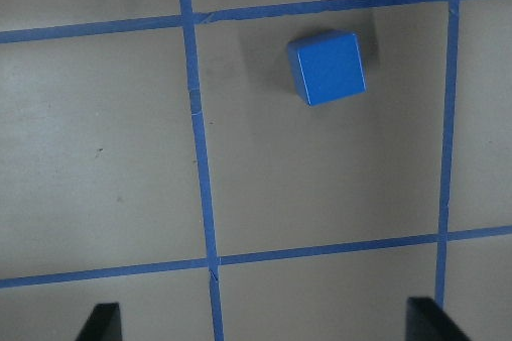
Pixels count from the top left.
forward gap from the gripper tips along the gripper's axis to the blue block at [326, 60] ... 228 millimeters
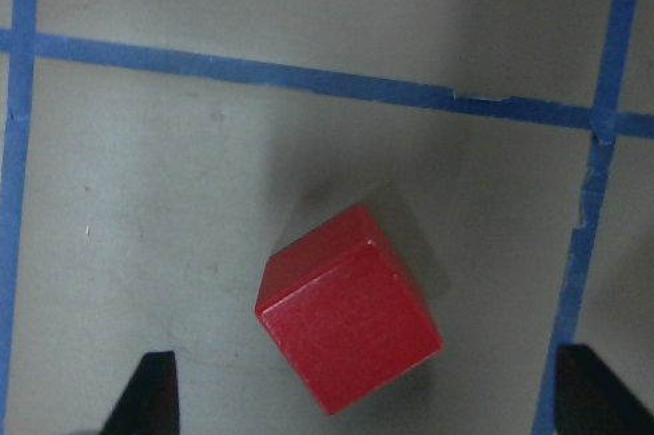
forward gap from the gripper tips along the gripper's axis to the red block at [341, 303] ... 51 millimeters
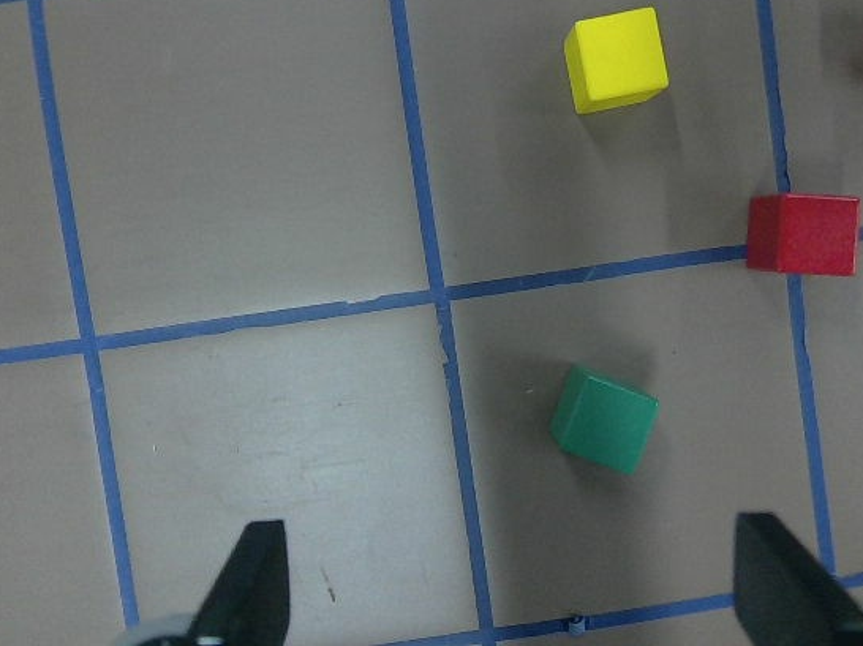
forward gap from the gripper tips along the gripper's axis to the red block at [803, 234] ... 299 millimeters
